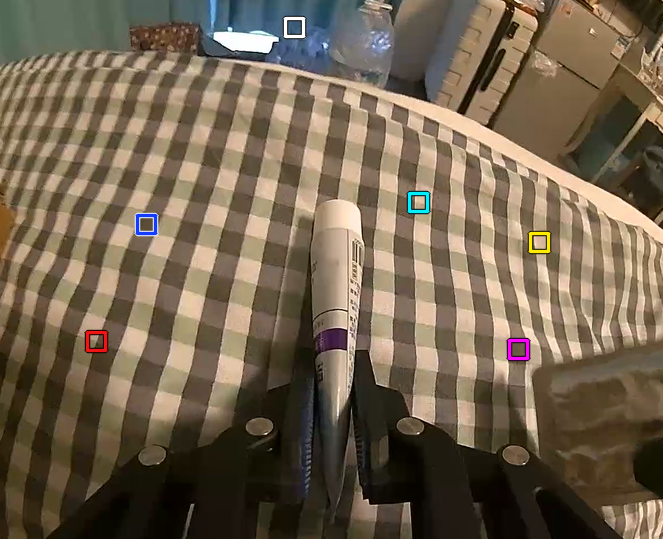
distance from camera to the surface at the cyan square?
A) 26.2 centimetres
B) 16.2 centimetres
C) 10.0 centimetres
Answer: B) 16.2 centimetres
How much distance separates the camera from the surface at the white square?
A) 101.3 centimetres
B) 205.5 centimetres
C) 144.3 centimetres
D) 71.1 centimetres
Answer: C) 144.3 centimetres
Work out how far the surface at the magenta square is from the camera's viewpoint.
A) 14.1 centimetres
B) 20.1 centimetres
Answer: A) 14.1 centimetres
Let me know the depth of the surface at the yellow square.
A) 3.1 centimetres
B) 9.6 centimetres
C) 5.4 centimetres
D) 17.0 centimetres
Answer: D) 17.0 centimetres
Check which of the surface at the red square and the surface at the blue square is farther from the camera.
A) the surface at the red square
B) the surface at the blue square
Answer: B) the surface at the blue square
